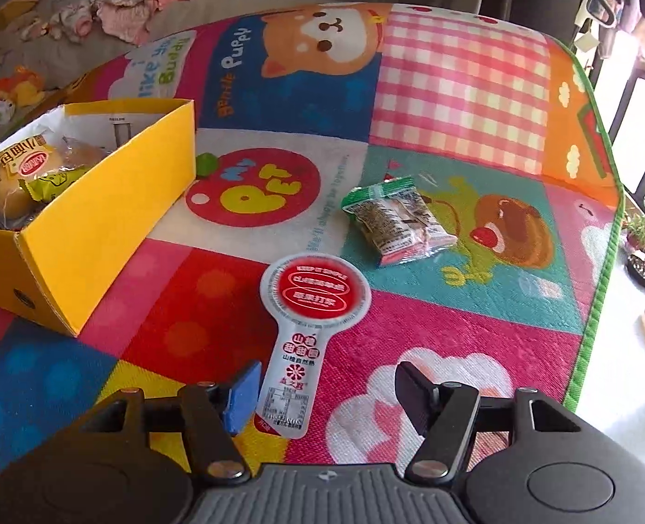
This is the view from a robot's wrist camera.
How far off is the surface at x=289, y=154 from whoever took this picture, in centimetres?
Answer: 34.0cm, roughly.
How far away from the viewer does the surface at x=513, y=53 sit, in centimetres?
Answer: 29.9cm from the camera.
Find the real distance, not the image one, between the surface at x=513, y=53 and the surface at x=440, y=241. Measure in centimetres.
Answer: I'd say 26.7cm.
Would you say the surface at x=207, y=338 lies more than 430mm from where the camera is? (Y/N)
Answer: N
